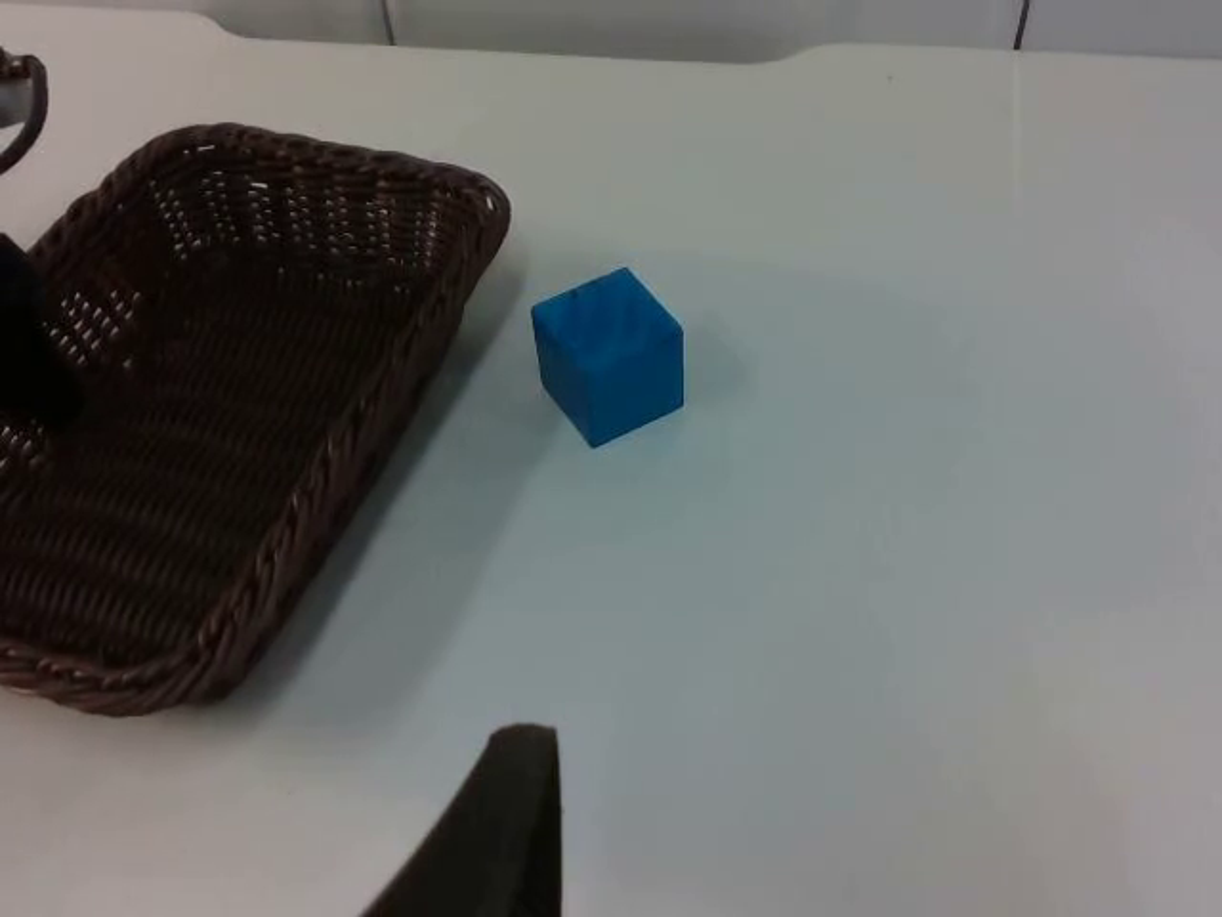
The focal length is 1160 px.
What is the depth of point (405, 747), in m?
0.423
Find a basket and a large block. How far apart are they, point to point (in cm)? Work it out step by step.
Basket: at (212, 402), depth ≈ 52.4 cm
Large block: at (608, 356), depth ≈ 47.9 cm
Difference in the image plane ≈ 17.8 cm
Depth difference = 52.4 − 47.9 = 4.5 cm
Distance = √(difference in the image plane² + depth difference²) = √(17.8² + 4.5²) = 18.4 cm
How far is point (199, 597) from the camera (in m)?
0.454
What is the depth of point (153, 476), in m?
0.498
